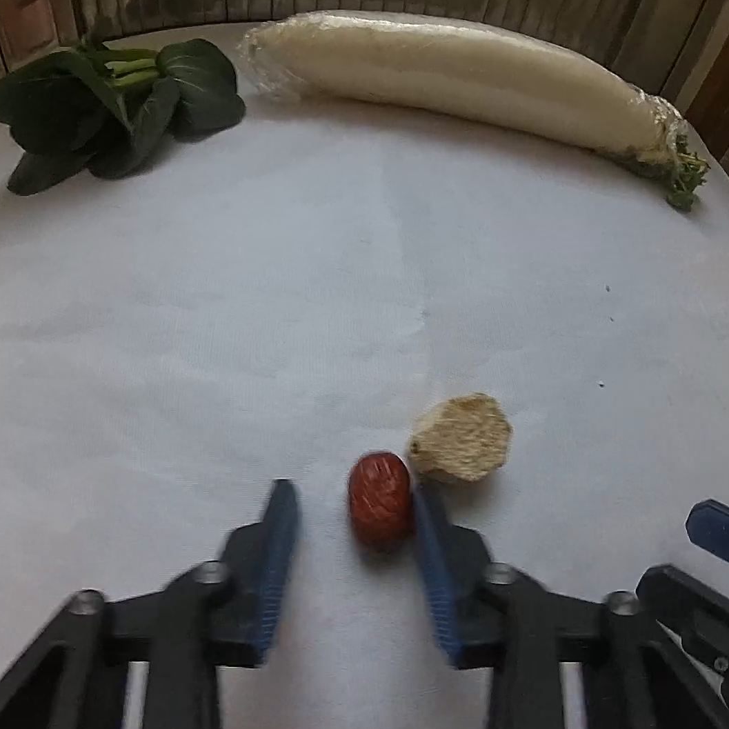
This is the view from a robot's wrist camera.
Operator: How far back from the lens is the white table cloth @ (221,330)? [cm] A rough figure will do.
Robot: 15 cm.
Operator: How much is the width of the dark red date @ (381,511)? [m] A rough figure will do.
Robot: 0.02 m.
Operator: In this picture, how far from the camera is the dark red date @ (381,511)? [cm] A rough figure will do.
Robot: 12 cm.
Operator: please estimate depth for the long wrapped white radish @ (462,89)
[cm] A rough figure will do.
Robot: 20 cm.
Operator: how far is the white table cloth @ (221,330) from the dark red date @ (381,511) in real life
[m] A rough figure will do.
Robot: 0.09 m.
